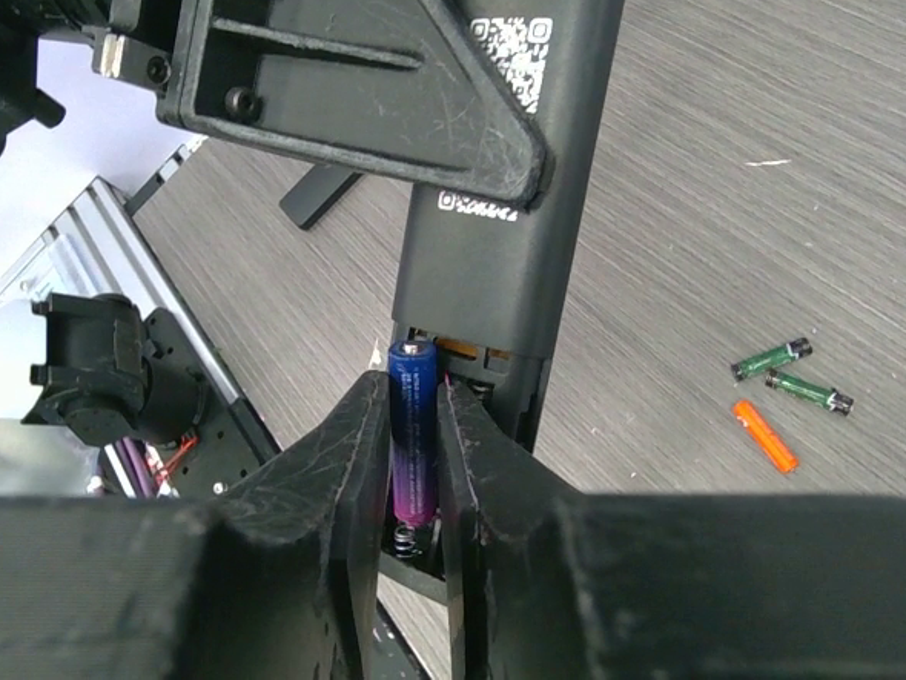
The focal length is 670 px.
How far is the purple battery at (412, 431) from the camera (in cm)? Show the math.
Physical size ≈ 4.1 cm
Edge pixels: (412, 341), (412, 527)
Size in the image = 527 - 341 = 186 px
Depth = focal length × physical size / size in the image = 670 × 4.1 / 186 = 14.8 cm
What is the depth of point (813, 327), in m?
0.377
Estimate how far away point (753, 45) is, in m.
0.451
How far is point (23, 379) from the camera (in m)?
0.394
